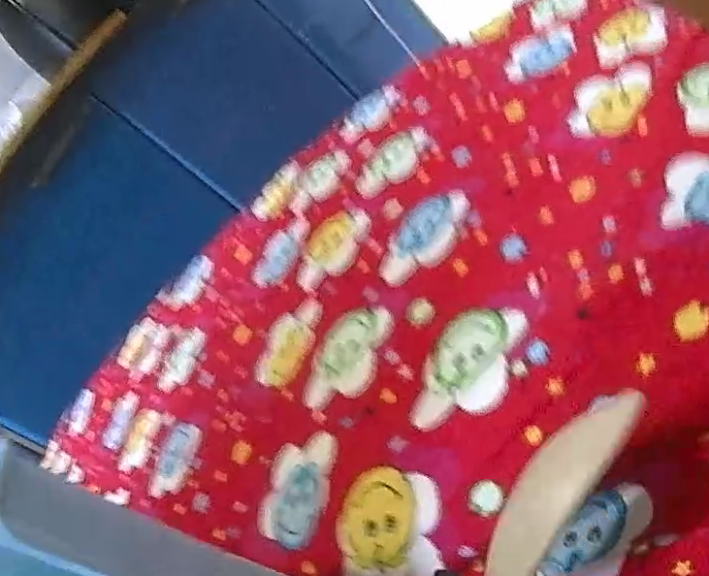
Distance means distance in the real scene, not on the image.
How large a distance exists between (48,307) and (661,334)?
0.781 meters

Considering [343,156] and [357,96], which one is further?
[357,96]

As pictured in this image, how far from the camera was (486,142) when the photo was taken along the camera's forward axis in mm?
242

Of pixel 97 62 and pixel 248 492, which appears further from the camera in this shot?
pixel 97 62

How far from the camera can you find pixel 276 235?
33.2 centimetres

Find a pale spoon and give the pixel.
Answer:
(557,493)

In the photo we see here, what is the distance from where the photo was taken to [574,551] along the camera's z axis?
0.125 metres

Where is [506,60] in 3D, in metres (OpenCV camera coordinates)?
(0.069, -0.117, 0.279)

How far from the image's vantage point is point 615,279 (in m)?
0.148

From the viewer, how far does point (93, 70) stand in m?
0.819

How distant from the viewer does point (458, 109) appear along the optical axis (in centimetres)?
27.7

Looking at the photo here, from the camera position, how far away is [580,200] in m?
0.180

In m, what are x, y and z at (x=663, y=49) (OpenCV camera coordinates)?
(0.114, -0.103, 0.203)

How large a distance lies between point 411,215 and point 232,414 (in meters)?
0.114

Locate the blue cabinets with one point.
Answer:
(110, 220)

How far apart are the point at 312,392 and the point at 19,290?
0.663 m

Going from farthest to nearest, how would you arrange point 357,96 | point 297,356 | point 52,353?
point 357,96 > point 52,353 > point 297,356

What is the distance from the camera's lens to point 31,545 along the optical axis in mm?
99

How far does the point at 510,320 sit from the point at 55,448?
18.02 inches
